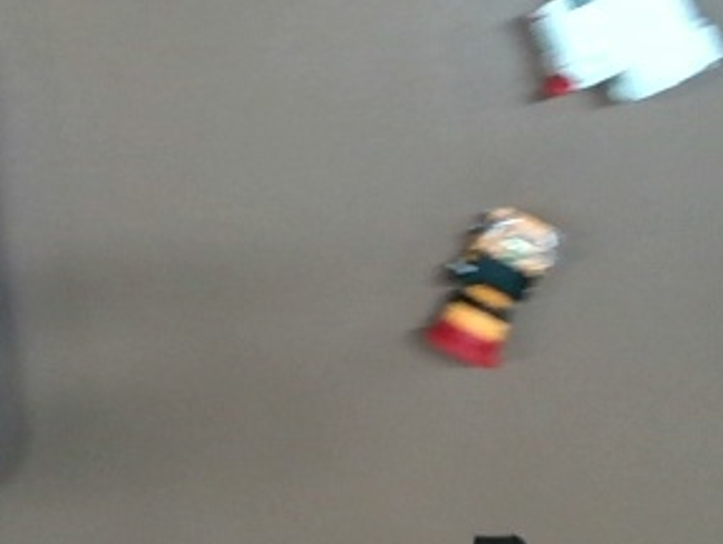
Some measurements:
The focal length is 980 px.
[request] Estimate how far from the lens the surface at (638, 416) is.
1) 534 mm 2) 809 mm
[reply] 1
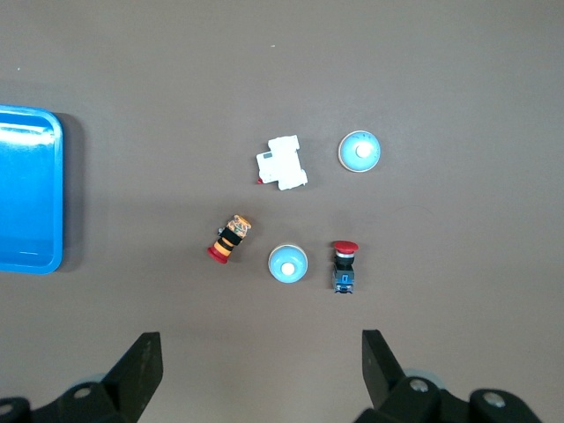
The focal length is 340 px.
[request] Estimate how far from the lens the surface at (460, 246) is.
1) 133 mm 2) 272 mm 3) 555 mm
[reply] 3
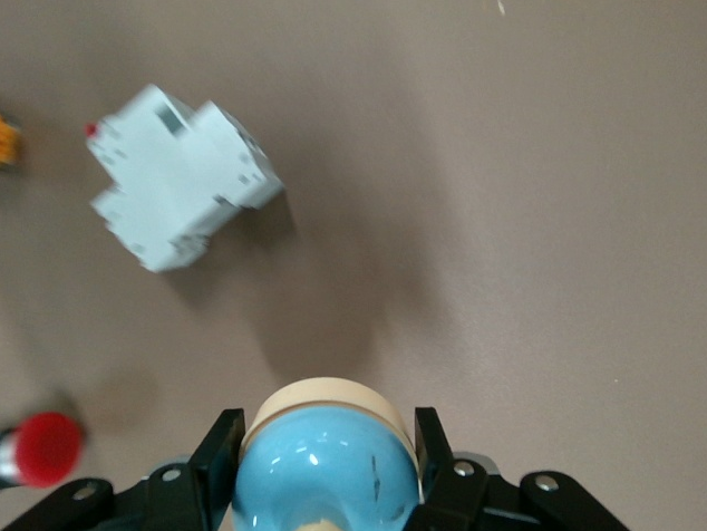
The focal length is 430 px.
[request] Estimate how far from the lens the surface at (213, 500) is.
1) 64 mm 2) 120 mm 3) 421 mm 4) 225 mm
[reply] 2
